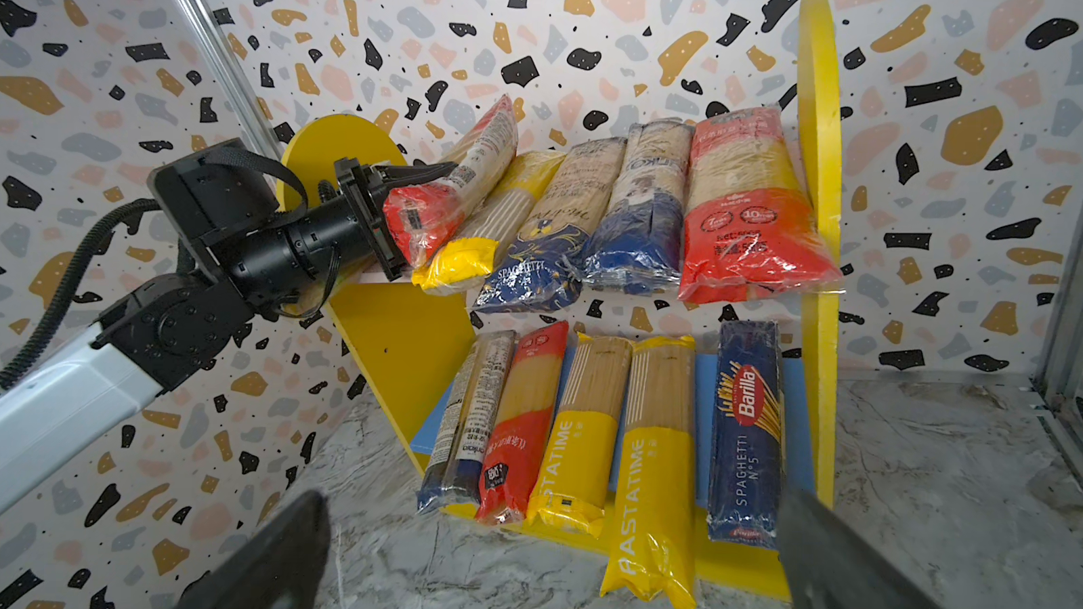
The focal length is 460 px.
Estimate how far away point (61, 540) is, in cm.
60.5
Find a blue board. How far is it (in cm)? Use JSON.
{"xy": [801, 474], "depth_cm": 44.8}
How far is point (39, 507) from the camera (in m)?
0.590
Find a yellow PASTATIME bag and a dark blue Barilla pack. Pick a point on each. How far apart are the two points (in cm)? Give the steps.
Yellow PASTATIME bag: at (571, 491), depth ≈ 46.4 cm
Dark blue Barilla pack: at (747, 474), depth ≈ 41.7 cm
Difference in the image plane ≈ 16.4 cm
Depth difference = 46.4 - 41.7 = 4.7 cm
Straight-line distance = √(difference in the image plane² + depth difference²) = √(16.4² + 4.7²) = 17.1 cm
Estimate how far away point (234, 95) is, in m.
0.823
